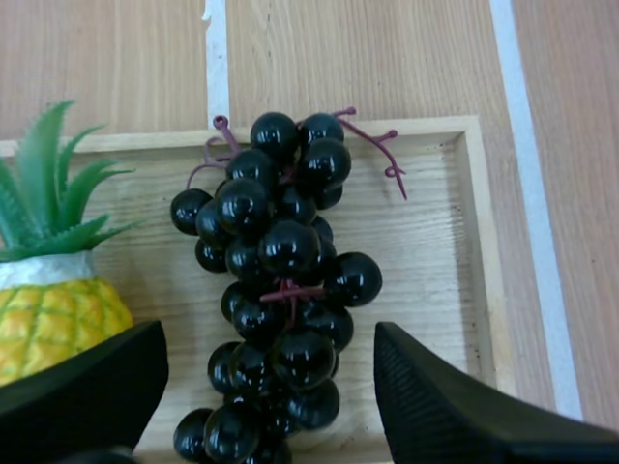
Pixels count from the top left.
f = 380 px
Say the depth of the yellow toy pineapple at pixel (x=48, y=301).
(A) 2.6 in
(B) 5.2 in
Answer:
(B)
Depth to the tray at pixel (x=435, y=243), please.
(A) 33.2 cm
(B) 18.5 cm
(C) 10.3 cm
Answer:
(B)
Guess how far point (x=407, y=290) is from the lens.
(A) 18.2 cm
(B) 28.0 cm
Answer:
(A)
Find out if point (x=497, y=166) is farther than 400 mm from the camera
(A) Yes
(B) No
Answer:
(B)
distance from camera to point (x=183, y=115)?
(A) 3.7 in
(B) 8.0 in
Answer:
(B)
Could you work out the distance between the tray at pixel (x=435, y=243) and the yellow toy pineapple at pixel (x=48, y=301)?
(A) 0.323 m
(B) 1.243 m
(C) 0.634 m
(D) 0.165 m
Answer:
(D)
